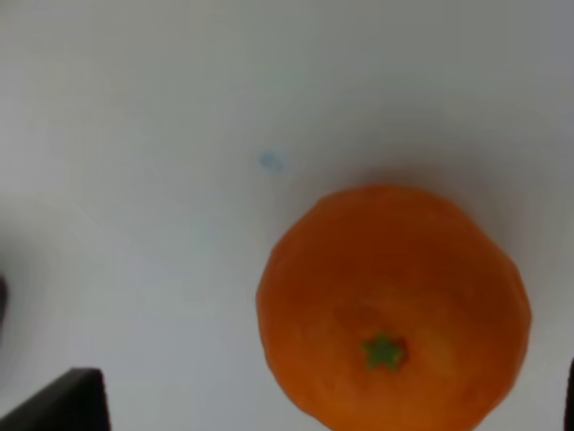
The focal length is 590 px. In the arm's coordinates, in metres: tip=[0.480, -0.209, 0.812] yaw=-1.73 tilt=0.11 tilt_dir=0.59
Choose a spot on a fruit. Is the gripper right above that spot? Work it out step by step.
Fruit: pixel (394, 311)
Spot straight below the gripper: (341, 342)
Offset right in the picture ≈ 0.012 m
Offset up in the picture ≈ 0.008 m
Picture right, in the arm's axes = (cos(yaw), sin(yaw)) = (cos(-1.73), sin(-1.73)) = (-0.159, -0.987)
Picture up, in the arm's axes = (-sin(yaw), cos(yaw)) = (0.987, -0.159)
Move = offset right × picture right + offset up × picture up = 0.012 × (-0.159, -0.987) + 0.008 × (0.987, -0.159) = (0.006, -0.013) m
New position = tip + move = (0.480, -0.209) + (0.006, -0.013) = (0.486, -0.222) m
Length of the move = √(0.006² + (-0.013)²) = 0.014 m
Lined up (within 0.02 m)? 0.014 < 0.02, so yes
